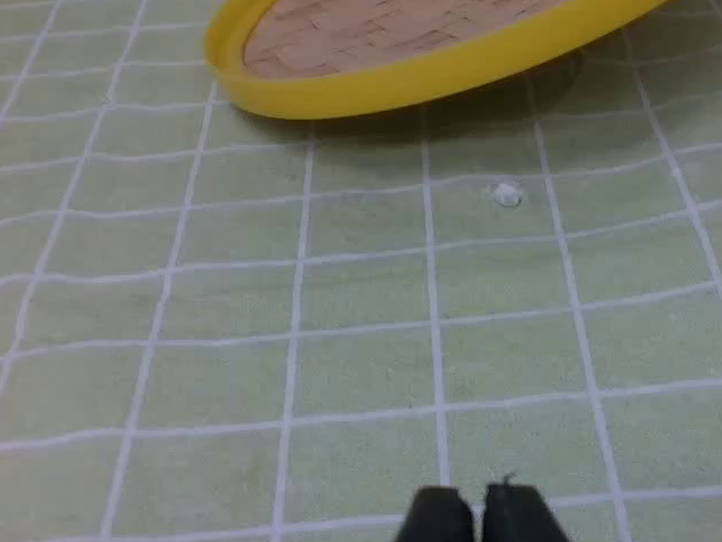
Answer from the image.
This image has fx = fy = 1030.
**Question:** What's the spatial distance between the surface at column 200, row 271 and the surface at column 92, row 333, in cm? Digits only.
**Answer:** 4.4

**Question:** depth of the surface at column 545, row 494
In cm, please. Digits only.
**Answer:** 28.3

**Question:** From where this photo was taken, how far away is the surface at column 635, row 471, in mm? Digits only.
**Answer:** 285

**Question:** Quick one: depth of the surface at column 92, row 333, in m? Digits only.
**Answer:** 0.363

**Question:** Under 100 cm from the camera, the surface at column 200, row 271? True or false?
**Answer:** True

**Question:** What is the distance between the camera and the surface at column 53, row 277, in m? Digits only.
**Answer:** 0.390

